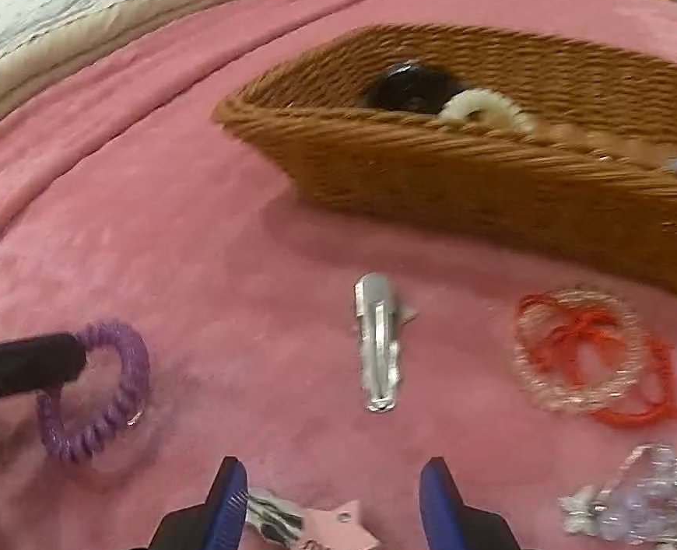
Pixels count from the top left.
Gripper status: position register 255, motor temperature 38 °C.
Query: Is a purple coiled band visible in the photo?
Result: Yes, it is visible.
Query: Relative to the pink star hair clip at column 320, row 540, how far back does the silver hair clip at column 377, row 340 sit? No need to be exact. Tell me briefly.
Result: About 0.06 meters.
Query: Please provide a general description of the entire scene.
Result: A brown woven basket rests on a soft pink cloth, with a dark item and a cream ridged ring among its contents. Hair clips and colourful bands lie on the cloth in front of it. The two tips of a gripper appear at the bottom edge, with a clip bearing a pink star between them.
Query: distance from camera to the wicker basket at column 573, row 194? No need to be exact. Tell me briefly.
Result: That's 0.15 meters.
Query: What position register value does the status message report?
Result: The reported position register value is 255.
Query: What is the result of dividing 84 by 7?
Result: Twelve
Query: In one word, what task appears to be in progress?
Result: Tidying
